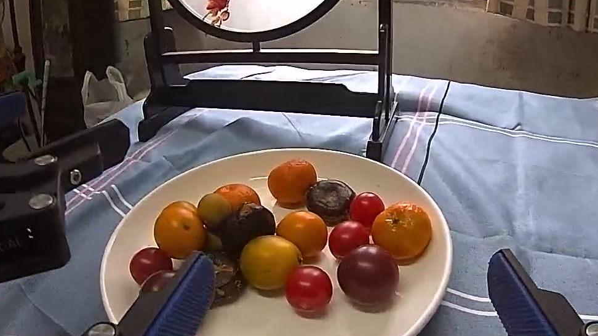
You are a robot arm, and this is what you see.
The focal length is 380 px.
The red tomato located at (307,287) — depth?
Approximately 220 millimetres.
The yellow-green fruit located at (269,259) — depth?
Approximately 233 millimetres.
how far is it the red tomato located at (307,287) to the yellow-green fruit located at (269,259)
Approximately 32 millimetres.
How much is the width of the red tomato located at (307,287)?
Approximately 29 millimetres.
